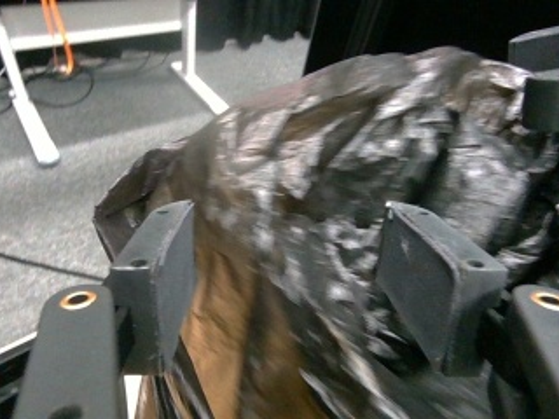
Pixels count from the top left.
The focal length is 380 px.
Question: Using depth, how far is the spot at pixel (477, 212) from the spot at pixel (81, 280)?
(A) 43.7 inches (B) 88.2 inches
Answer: A

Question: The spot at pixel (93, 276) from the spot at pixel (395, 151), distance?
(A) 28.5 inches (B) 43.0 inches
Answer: B

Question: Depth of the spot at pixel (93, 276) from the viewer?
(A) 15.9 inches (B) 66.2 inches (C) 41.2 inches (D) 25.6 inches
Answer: C

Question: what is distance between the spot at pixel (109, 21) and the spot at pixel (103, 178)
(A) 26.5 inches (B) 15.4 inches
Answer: A

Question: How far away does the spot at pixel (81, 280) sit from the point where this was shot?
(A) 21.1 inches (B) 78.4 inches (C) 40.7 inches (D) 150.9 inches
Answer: C

